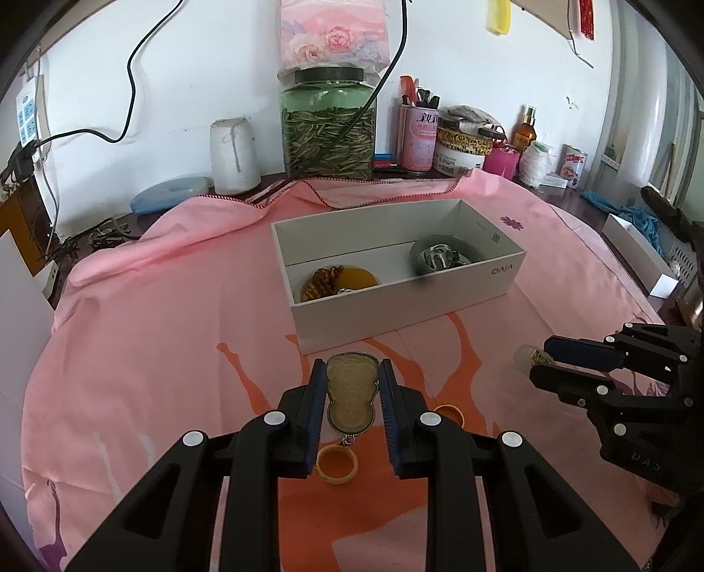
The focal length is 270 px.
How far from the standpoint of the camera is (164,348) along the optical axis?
0.167 meters

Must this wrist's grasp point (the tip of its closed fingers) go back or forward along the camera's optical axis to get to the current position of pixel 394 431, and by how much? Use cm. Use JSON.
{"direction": "back", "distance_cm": 5.4}

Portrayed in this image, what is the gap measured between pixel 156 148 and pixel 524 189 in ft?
2.012

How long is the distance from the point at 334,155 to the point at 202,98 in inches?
9.84

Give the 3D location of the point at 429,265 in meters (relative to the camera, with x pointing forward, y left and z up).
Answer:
(0.221, -0.064, 0.029)

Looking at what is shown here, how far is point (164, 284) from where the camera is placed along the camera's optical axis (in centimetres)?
21.4

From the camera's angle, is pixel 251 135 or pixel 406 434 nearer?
pixel 406 434

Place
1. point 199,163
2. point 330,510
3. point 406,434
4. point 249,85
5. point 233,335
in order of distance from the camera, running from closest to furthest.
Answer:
point 406,434 < point 330,510 < point 233,335 < point 249,85 < point 199,163

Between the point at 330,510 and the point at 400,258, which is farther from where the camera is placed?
the point at 400,258

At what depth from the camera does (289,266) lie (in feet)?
0.755

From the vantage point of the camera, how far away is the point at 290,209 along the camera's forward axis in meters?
0.299

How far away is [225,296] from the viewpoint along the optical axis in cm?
20.5

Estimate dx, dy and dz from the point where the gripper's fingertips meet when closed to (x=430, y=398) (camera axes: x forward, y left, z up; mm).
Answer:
(21, -47, -25)

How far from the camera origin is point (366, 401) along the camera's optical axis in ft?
0.365

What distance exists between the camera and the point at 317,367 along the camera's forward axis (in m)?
0.112

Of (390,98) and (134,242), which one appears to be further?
(390,98)

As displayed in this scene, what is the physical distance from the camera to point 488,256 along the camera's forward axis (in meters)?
0.228

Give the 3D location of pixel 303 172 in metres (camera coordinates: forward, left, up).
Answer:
(0.302, 0.061, 0.155)

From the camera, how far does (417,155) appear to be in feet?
1.317

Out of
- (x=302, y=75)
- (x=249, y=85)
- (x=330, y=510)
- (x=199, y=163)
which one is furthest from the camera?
(x=199, y=163)

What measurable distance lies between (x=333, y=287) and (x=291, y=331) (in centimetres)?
4.5

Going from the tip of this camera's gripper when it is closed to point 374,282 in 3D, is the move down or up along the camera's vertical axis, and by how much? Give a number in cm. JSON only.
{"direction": "up", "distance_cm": 4.7}

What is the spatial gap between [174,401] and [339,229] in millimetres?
185

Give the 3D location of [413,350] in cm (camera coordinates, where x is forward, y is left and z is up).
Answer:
(17.6, -4.0, -3.4)

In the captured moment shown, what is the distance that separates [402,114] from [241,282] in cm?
37.2

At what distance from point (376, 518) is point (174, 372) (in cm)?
15.6

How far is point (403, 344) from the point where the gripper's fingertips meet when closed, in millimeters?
60
